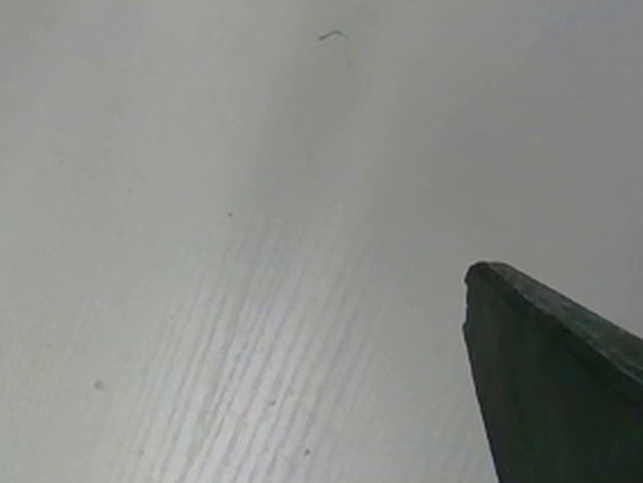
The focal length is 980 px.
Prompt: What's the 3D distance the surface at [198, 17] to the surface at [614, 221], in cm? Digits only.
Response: 17.3

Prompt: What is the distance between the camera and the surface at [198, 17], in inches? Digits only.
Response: 15.1

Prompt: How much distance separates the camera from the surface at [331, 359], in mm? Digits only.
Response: 349

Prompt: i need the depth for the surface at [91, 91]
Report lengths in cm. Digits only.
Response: 39.0

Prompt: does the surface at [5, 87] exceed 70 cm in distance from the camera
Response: no

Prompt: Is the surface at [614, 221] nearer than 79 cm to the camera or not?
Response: yes

